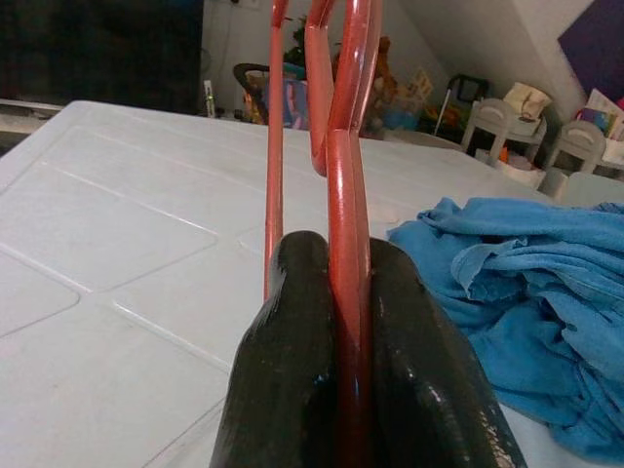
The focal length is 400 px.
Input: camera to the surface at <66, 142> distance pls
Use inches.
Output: 18.2 inches.
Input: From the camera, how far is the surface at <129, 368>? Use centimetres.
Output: 19.5 centimetres.
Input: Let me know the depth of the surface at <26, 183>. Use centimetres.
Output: 35.1 centimetres.
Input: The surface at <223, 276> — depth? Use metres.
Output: 0.281 metres.
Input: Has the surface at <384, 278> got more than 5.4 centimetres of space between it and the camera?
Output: Yes.
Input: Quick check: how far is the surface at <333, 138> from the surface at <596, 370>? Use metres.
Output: 0.222 metres.
